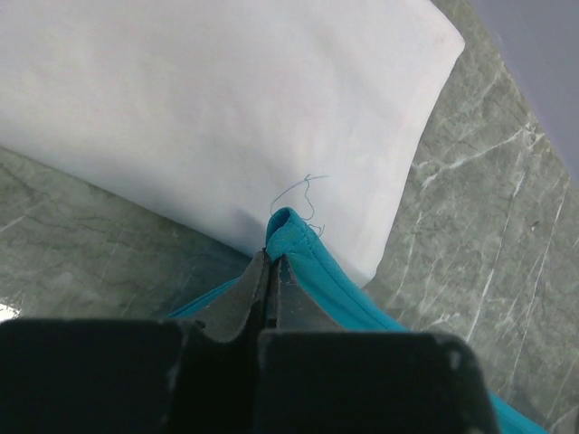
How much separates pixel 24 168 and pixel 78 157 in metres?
0.028

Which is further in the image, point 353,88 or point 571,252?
point 571,252

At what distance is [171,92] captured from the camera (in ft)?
0.557

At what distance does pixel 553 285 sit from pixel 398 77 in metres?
0.362

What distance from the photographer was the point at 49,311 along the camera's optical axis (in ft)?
0.561

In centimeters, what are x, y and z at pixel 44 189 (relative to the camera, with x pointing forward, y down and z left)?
(16.6, -1.4, 11.5)

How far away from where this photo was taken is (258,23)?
0.623 feet

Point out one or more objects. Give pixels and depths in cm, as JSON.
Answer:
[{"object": "nearly washed-out white t-shirt", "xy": [208, 99], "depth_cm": 17.9}]

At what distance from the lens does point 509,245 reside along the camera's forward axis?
1.229ft

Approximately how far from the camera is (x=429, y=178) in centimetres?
30.0

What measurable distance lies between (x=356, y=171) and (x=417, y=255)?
0.113 m

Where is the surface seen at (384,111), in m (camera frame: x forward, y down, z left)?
(0.242, -0.074, -0.066)

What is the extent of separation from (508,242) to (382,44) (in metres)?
0.262

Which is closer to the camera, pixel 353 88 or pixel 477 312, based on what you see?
pixel 353 88

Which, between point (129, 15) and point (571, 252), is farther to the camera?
point (571, 252)

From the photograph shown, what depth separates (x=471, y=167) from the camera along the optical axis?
0.328 metres

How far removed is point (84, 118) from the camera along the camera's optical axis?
154 mm

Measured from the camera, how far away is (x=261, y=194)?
0.656 ft
